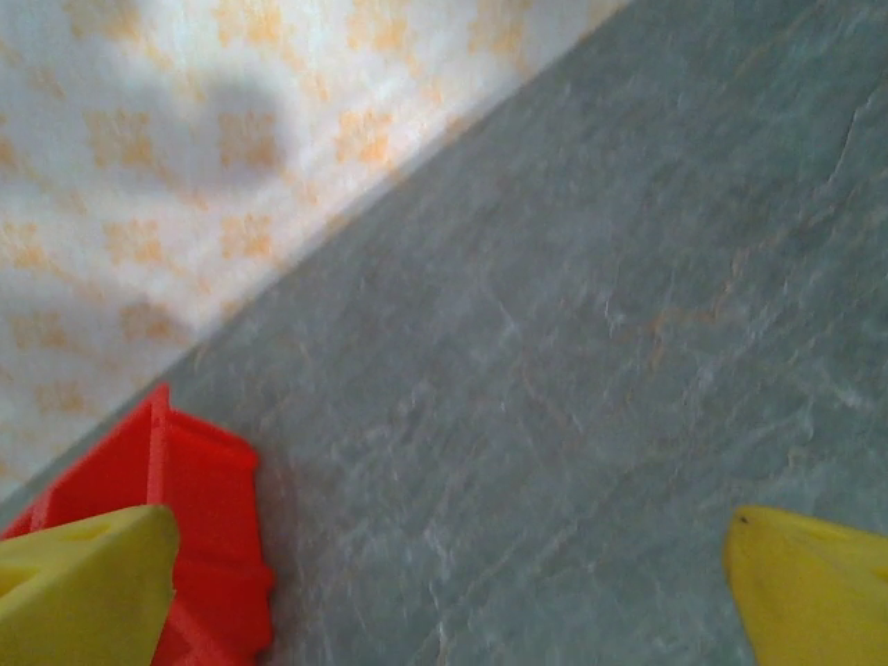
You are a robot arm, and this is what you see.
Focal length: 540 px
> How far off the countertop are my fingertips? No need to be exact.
15 cm.
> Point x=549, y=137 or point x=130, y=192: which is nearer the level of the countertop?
Point x=549, y=137.
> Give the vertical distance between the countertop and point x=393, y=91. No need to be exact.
5 cm.
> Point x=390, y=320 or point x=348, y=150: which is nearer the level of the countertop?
Point x=390, y=320.
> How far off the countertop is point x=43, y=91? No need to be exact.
21 cm.
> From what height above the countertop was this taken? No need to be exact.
23 cm.
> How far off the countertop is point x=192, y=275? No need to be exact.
4 cm.
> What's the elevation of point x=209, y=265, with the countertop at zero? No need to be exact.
4 cm.
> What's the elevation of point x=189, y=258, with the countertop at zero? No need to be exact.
6 cm.
